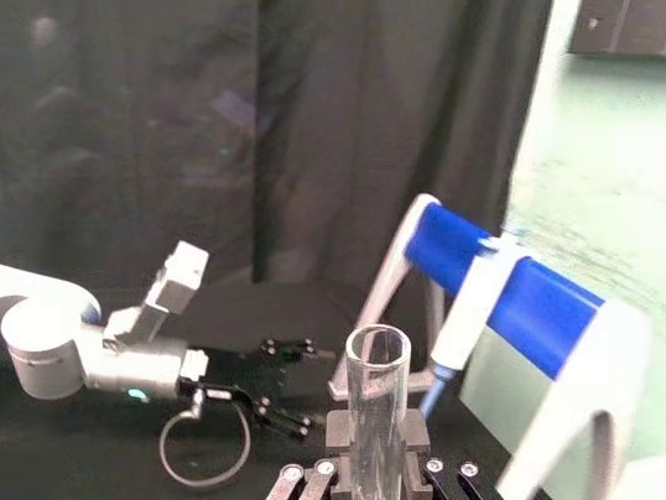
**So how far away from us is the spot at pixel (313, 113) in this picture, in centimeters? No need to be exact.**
82 cm

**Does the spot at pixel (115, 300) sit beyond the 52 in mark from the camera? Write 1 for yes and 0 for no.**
0

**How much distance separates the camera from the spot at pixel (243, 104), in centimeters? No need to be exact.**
77 cm

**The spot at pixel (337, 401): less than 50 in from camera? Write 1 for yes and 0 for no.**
1

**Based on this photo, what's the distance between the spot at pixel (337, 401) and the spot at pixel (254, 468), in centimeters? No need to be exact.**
15 cm

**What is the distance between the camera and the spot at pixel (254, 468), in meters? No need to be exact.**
0.50 m

